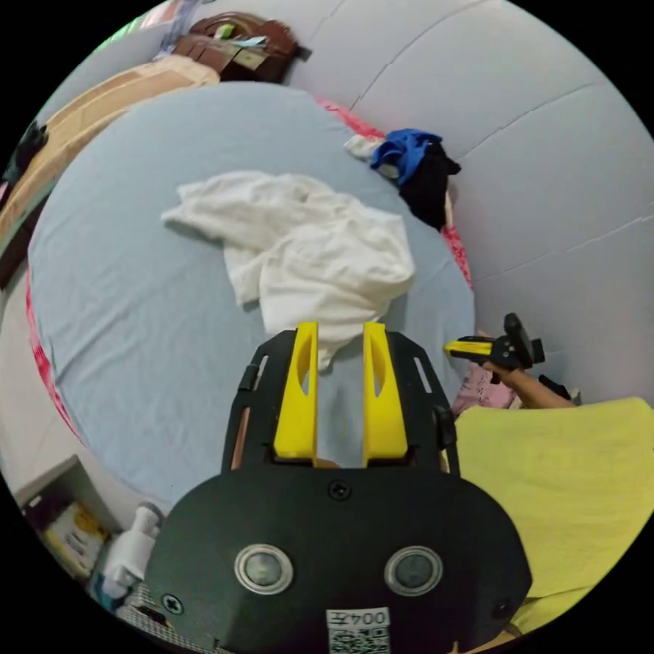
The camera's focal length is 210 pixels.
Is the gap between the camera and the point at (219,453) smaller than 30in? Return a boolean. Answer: True
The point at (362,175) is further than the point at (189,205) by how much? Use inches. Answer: 10.7
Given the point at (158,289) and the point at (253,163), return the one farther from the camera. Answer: point at (253,163)
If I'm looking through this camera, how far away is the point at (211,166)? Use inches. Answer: 14.6
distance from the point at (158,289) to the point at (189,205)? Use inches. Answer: 7.6
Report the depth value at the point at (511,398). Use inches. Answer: 39.4
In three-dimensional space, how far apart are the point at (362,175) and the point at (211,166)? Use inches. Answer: 19.5
